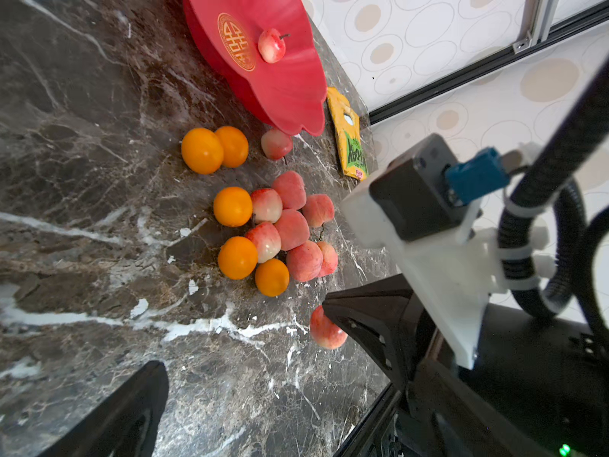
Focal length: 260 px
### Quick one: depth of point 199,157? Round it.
0.19 m

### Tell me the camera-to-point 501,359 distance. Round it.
0.12 m

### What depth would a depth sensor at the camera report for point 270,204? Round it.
0.24 m

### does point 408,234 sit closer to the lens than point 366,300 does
Yes

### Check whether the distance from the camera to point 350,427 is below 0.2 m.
No

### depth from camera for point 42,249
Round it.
0.12 m

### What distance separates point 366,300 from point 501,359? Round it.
0.07 m

